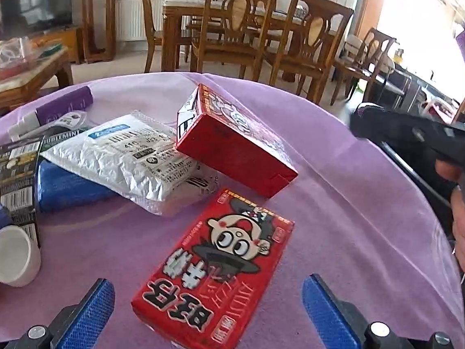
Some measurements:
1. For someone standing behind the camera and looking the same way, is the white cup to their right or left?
left
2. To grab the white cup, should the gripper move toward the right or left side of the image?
left
